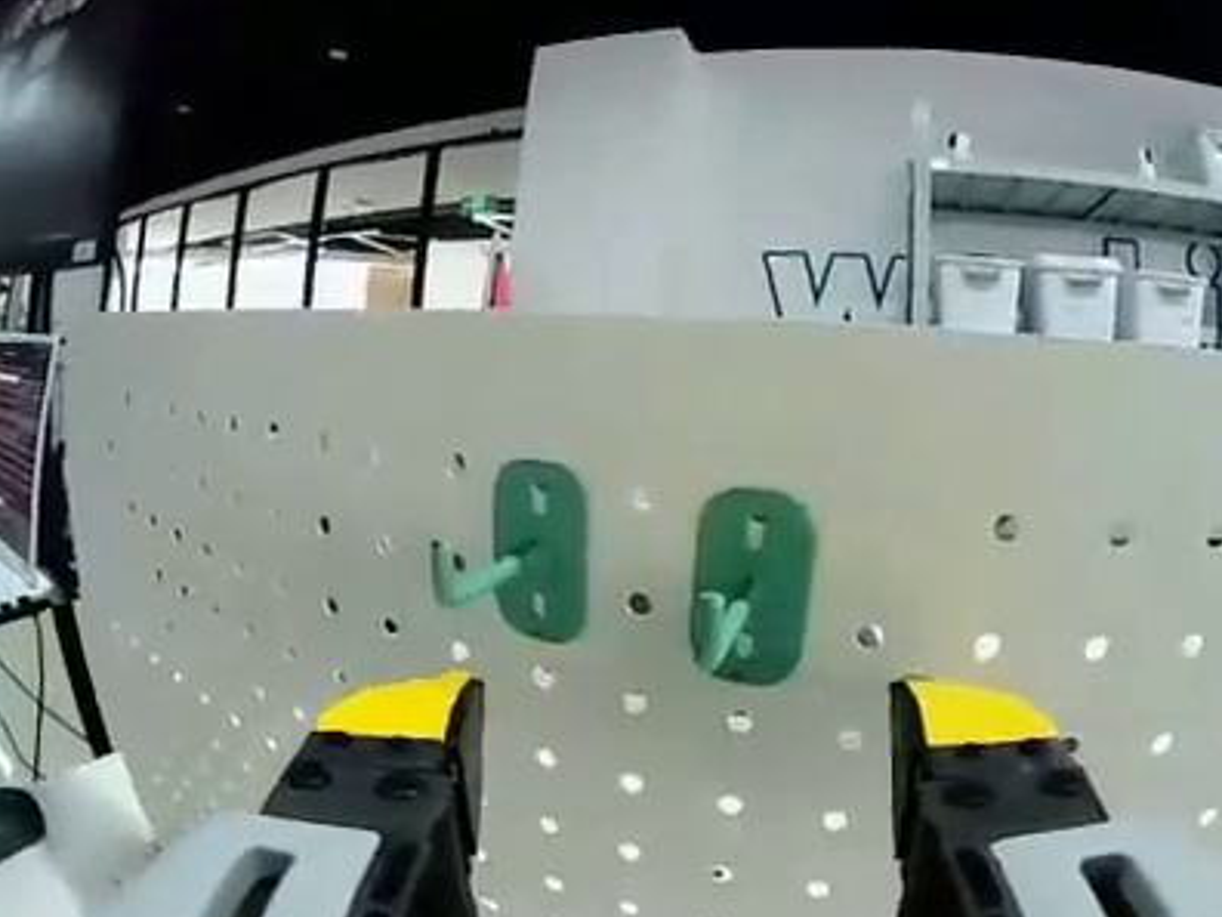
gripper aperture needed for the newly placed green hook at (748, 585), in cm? Probably around 2.5 centimeters.
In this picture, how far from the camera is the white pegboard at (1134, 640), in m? Around 0.108 meters.
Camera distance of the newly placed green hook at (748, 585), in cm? About 13.4 centimeters from the camera.
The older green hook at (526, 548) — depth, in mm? Around 150 millimeters.
